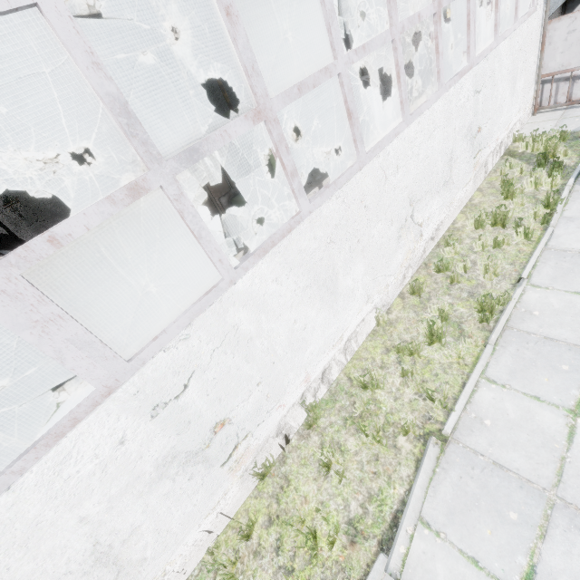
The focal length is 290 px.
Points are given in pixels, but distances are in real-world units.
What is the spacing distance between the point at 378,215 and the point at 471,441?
3.35 meters

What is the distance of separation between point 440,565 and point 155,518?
118 inches

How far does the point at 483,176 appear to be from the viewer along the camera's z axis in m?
7.48

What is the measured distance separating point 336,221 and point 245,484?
3.83 m

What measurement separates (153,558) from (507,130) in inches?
450

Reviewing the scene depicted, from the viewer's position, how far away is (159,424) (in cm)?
289

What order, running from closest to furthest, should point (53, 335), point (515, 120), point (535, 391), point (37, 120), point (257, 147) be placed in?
point (53, 335), point (535, 391), point (515, 120), point (257, 147), point (37, 120)

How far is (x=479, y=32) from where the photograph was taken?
38.8 feet

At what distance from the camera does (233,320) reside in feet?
10.5

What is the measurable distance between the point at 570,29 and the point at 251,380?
12.1 metres

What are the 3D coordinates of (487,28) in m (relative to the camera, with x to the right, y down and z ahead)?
(7.89, -10.47, 11.61)

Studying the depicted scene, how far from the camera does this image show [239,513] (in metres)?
3.97

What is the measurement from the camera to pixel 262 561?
11.5 feet

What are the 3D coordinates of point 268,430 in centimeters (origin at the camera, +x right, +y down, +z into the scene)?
(-30, 196, 405)

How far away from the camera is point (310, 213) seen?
3672 millimetres

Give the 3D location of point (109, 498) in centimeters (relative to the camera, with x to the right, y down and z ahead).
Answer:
(-170, 196, 272)

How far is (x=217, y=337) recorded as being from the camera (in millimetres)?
3115

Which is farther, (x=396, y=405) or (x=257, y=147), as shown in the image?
(x=257, y=147)

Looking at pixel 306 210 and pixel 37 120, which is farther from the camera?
pixel 37 120

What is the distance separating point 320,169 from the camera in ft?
41.2

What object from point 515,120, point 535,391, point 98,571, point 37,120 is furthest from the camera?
point 37,120

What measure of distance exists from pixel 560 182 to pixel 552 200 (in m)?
0.74

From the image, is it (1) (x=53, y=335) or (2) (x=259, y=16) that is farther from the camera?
(2) (x=259, y=16)
